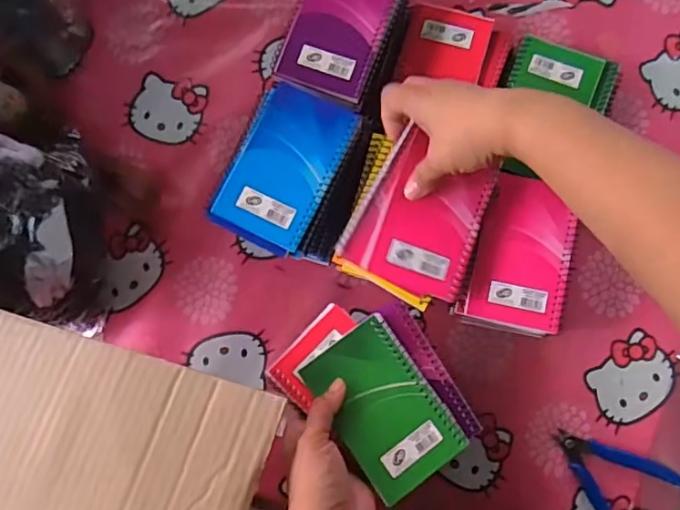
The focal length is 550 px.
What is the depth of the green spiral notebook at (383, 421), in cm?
45.2
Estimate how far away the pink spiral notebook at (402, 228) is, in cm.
46.4
